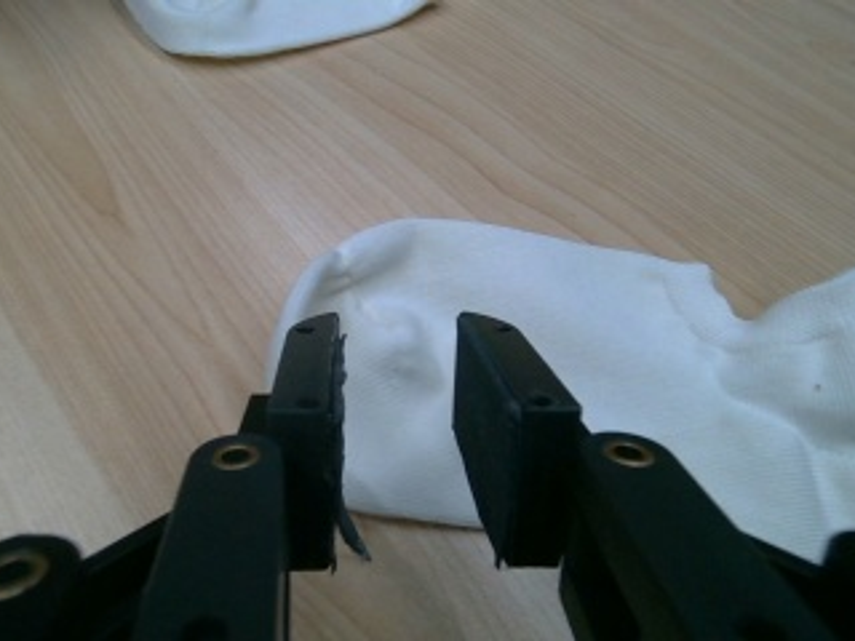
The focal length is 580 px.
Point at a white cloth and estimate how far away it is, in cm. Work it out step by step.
Pixel: (196, 28)
Edge pixels: (142, 29), (383, 29)
Span in pixels = 383 − 142 = 241 px
Actual span ≈ 9.4 cm
Depth = focal length × actual span ÷ span in pixels = 580 × 9.4 ÷ 241 = 22.6 cm
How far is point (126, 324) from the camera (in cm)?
15.3
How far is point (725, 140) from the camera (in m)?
0.215
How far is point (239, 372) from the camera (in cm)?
14.8
